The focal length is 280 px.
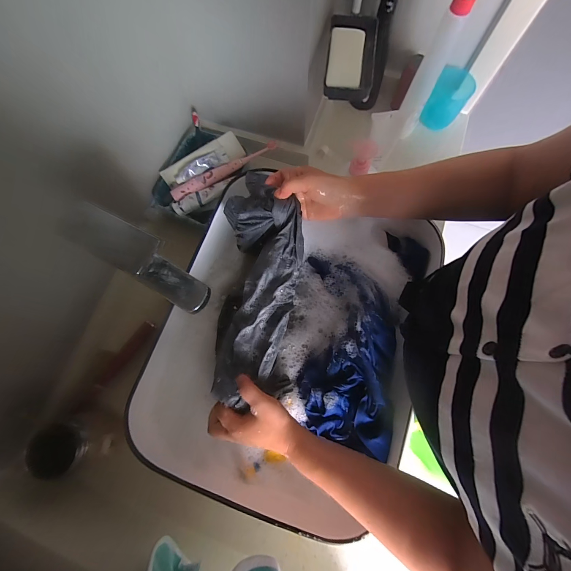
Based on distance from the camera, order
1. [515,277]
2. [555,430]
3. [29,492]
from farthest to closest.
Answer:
[29,492] > [515,277] > [555,430]

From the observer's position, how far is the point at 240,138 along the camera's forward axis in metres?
0.65

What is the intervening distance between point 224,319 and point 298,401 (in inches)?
7.15

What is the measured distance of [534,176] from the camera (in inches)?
12.49

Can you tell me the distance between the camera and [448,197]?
368 millimetres

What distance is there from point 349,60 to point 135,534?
87.0cm

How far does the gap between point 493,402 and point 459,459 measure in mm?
59

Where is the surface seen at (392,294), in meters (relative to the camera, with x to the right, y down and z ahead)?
(0.185, 0.016, 0.489)

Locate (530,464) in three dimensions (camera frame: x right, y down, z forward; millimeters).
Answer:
(143, 105, 165)

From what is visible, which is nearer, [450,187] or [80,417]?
[450,187]

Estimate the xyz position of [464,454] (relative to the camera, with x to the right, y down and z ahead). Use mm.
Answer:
(135, 127, 213)

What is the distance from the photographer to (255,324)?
0.40 m

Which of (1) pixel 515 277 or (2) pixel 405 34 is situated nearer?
(1) pixel 515 277

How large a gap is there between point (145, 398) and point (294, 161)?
56.6 cm

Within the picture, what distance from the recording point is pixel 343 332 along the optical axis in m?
0.47

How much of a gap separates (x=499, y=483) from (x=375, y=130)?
573 mm

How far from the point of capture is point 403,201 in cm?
38.6

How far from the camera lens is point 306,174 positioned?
39.2cm

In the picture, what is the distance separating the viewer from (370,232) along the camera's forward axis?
1.724 feet

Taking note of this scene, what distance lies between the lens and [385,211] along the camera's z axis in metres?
0.40

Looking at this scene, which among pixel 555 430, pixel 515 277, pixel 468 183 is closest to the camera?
pixel 555 430

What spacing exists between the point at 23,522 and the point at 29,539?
3.0 centimetres

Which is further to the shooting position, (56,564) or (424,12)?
(424,12)
